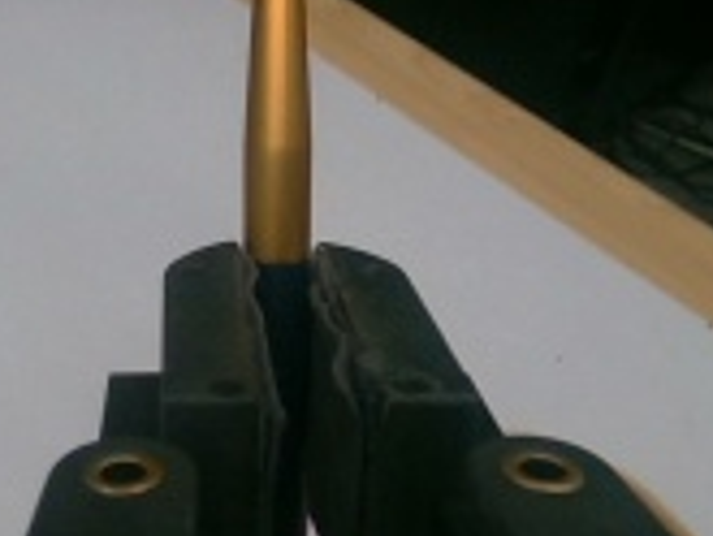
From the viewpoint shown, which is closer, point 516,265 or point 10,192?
point 10,192

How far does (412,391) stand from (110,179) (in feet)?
1.193

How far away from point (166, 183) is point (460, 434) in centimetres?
36.5

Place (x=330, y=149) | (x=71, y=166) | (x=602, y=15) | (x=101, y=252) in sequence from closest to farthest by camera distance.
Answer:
(x=101, y=252) < (x=71, y=166) < (x=330, y=149) < (x=602, y=15)

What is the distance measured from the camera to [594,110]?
1.709 metres

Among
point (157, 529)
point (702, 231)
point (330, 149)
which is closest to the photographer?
point (157, 529)

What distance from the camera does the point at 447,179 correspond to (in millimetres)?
474

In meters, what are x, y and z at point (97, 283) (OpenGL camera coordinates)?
(-0.103, -0.006, -0.363)

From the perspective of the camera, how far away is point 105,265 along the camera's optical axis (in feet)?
1.224

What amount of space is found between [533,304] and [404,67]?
22.6cm

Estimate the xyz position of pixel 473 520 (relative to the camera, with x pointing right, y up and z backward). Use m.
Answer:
(0.008, -0.018, -0.067)

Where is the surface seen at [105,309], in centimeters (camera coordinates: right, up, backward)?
(-9.7, -1.6, -35.4)

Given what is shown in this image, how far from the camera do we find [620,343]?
0.409 meters

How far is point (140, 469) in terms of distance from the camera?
6.6 cm

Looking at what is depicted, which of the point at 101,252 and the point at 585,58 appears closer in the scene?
the point at 101,252

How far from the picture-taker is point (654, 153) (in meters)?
1.977

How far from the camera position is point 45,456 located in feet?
0.976

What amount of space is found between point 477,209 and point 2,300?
0.227 metres

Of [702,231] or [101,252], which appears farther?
[702,231]

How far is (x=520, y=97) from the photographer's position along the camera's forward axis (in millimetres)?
1721

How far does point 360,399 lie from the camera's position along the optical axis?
7.7cm

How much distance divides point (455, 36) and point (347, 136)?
1.306 m

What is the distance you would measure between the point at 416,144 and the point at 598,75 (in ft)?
4.052
